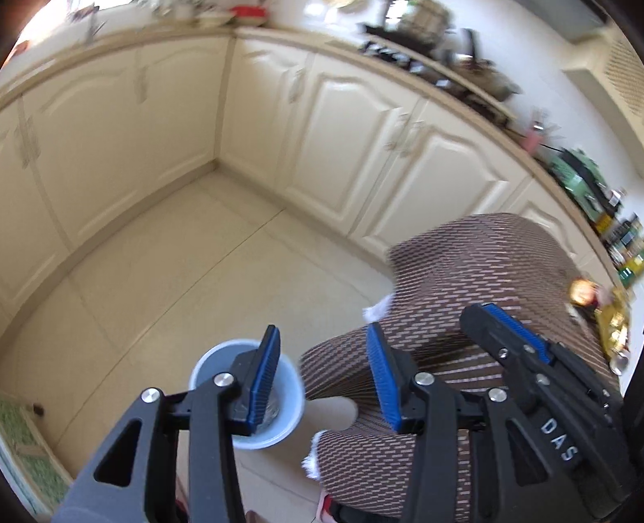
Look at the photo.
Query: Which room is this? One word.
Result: Kitchen
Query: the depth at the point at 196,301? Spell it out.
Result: Eighty centimetres
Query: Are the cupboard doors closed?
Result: Yes, the cupboard doors are closed.
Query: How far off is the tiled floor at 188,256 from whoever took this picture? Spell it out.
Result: Eighty-nine centimetres
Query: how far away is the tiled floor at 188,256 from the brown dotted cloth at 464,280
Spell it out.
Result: Ninety-three centimetres
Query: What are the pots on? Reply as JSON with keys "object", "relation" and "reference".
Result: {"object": "pots", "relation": "on", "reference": "stove"}
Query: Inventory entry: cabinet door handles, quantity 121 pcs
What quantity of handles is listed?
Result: 121 pcs
